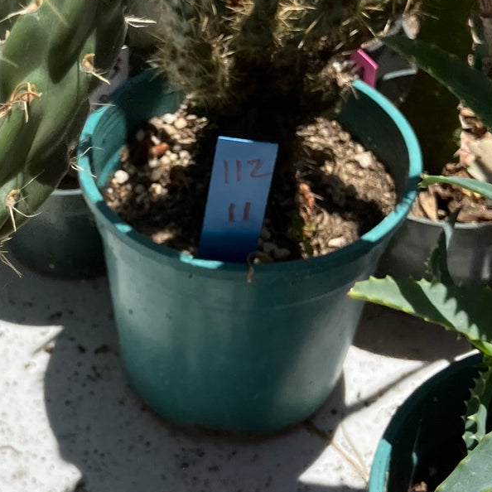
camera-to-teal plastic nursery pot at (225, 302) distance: 509 millimetres
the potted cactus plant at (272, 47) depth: 516 millimetres
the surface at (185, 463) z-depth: 564 millimetres
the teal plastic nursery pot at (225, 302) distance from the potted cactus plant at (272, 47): 92 millimetres
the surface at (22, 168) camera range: 354 millimetres
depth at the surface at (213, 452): 569 millimetres
